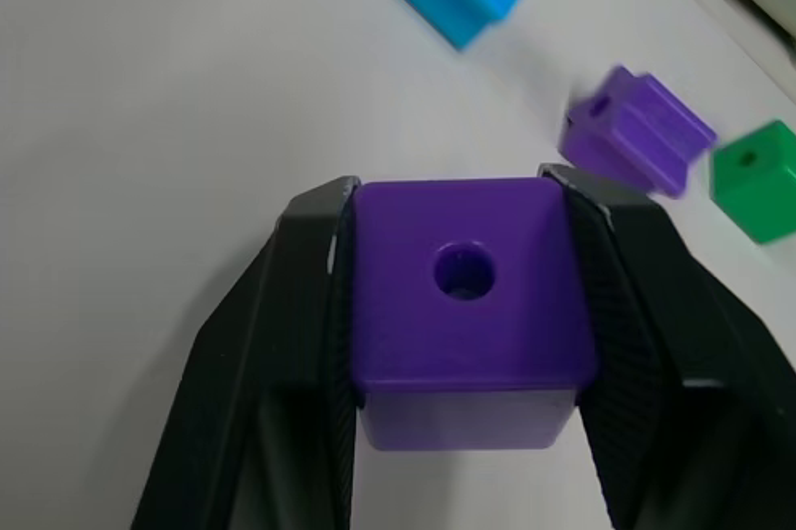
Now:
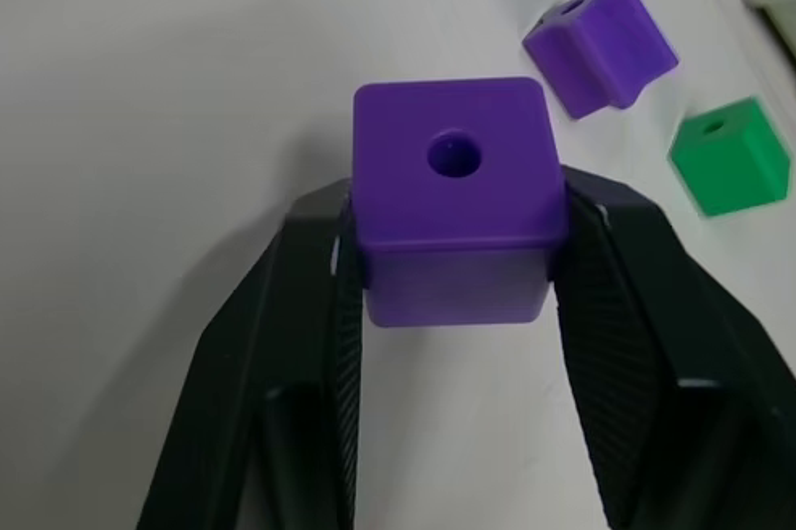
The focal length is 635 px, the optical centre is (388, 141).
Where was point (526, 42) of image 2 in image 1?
[561, 150]
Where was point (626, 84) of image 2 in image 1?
[671, 173]
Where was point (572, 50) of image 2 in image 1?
[612, 151]
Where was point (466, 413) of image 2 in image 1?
out of view
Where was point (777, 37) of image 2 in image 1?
[761, 15]
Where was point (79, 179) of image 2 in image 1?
out of view
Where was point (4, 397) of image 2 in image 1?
out of view
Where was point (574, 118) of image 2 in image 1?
hidden
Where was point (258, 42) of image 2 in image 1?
hidden
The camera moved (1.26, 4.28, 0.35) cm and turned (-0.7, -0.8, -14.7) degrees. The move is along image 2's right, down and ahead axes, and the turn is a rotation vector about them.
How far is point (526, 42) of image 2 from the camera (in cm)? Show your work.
Match in image 1: (561, 150)
Lens distortion: small
Without the rotation = (561, 150) rotated by (0.7, 0.8, 14.7) degrees = (563, 187)
Parallax in y = 187 - 42 = 145 px
Pixels from centre = 187 - 141 = 46 px
Depth = (focal length · move down - pixels from centre · move ahead) / parallax = (635 · 4.28 - 46 · 0.35) / 145 = (2717.8 - 16.1) / 145 = 2701.7 / 145 = 18.6 cm
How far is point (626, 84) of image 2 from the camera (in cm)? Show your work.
Match in image 1: (671, 173)
Lens distortion: small
Without the rotation = (671, 173) rotated by (0.7, 0.8, 14.7) degrees = (665, 238)
Parallax in y = 238 - 84 = 154 px
Pixels from centre = 238 - 141 = 97 px
Depth = (focal length · move down - pixels from centre · move ahead) / parallax = (635 · 4.28 - 97 · 0.35) / 154 = (2717.8 - 33.95) / 154 = 2683.85 / 154 = 17.4 cm
